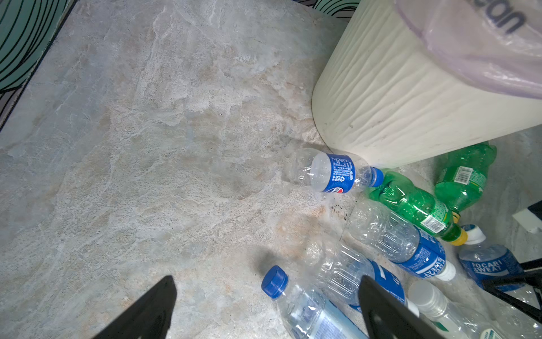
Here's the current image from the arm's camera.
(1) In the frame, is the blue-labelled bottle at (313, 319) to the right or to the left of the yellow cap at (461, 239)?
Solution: left
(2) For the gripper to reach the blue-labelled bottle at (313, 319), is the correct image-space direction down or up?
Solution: down
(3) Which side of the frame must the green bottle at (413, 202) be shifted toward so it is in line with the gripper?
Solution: left
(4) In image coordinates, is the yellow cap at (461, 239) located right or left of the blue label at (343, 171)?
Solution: right
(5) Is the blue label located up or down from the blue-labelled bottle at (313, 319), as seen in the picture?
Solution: up
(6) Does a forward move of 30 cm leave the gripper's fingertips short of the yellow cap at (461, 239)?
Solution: no
